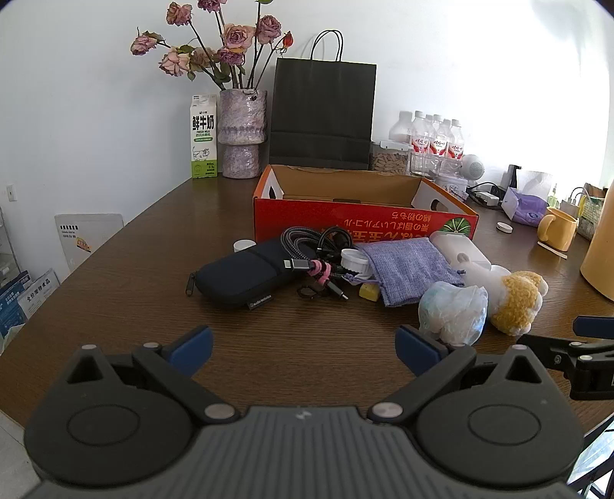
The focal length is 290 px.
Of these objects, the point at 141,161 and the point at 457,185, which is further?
the point at 141,161

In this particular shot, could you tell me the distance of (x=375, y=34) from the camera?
0.61 meters

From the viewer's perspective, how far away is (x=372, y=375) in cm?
21.4

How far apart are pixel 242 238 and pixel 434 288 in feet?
0.92

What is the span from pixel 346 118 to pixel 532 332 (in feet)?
2.00

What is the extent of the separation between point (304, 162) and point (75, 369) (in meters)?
0.70

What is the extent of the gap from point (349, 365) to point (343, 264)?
127mm

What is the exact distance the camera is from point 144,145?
0.79m

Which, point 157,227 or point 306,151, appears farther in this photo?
point 306,151

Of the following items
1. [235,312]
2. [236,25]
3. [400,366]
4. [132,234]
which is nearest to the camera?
[400,366]

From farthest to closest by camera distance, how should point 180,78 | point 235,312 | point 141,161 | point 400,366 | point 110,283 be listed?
point 141,161, point 180,78, point 110,283, point 235,312, point 400,366

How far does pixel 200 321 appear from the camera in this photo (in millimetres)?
258

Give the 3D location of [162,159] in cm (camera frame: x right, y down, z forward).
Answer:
(-45.8, -31.6, 81.0)

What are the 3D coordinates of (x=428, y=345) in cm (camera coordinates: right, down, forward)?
(5.0, 3.6, 10.5)

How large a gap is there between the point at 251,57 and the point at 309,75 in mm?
188

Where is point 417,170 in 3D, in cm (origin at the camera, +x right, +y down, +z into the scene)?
(30.8, -23.6, 71.2)

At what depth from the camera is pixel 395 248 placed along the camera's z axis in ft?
1.06

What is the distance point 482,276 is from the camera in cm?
26.6

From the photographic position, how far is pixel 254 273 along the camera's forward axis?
0.944ft

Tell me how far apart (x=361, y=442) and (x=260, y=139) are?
0.74 metres

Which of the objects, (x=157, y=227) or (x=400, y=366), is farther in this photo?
(x=157, y=227)

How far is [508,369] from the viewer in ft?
0.22

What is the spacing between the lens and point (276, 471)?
4.1cm
